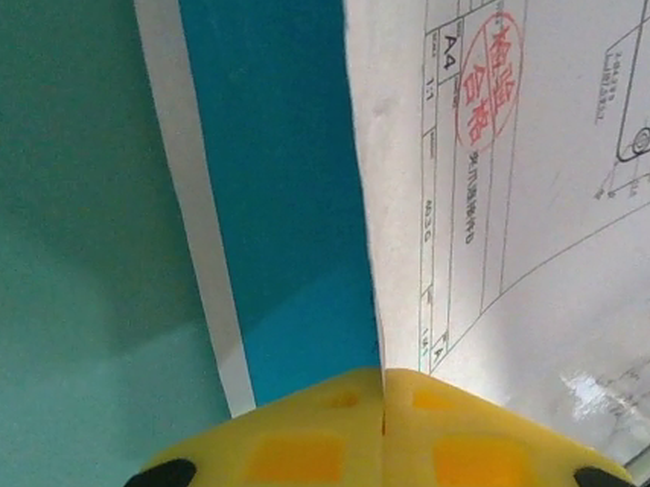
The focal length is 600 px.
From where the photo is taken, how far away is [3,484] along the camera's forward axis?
0.338ft

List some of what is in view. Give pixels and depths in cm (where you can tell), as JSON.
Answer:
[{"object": "folder", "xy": [276, 113]}, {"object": "sheet", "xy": [582, 81], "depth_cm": 12.6}]

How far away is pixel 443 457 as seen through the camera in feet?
0.227

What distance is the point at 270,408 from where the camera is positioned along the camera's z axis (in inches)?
3.07

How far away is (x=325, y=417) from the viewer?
7.5cm

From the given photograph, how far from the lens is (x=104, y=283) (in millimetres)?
95

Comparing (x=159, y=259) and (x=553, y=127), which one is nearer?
(x=159, y=259)

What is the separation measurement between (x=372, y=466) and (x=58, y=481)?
6.9 centimetres

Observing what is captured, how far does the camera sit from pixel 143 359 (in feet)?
0.345

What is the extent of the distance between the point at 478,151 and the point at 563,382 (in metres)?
0.116

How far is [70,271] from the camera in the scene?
0.091 metres

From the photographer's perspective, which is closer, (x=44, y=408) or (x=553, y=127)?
(x=44, y=408)

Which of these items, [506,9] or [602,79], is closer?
[506,9]

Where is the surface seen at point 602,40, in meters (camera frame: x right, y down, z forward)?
(0.060, -0.044, 0.123)

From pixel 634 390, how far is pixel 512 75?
0.585ft

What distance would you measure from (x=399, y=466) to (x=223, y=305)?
5.3 centimetres

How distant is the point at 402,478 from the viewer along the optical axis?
0.202ft

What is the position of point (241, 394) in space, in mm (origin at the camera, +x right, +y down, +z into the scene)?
(-16, 30, 122)
